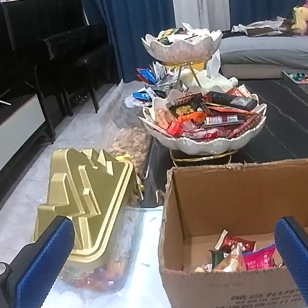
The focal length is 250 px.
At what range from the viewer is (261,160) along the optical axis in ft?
1.727

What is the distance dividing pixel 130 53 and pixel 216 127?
2237mm

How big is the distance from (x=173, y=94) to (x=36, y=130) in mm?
1220

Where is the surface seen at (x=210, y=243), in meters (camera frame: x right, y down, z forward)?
(0.086, 0.142, 0.360)

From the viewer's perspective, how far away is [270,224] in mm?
343

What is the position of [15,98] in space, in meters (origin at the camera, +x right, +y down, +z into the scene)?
(-0.996, -0.386, 1.517)

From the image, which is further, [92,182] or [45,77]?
[45,77]

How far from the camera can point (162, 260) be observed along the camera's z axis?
0.659ft

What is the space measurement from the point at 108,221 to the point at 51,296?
17.7 centimetres

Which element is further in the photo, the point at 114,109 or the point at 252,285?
the point at 114,109

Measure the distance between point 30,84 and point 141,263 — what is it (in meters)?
1.591

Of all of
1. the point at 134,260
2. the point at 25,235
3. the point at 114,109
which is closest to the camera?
the point at 134,260

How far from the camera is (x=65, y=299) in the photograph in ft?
1.044

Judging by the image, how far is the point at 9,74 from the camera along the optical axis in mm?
1484

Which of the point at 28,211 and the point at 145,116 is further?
the point at 28,211

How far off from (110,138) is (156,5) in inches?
86.92

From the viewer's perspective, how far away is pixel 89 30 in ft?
6.469

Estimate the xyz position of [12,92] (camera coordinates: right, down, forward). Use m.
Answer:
(-1.067, -0.447, 1.564)

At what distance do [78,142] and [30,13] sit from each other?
111.6cm

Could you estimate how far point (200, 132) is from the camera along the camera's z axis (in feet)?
1.561

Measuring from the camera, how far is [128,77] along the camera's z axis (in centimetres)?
258.9

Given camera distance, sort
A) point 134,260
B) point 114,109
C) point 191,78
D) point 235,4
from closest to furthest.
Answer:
point 134,260, point 114,109, point 191,78, point 235,4

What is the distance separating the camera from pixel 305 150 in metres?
0.524
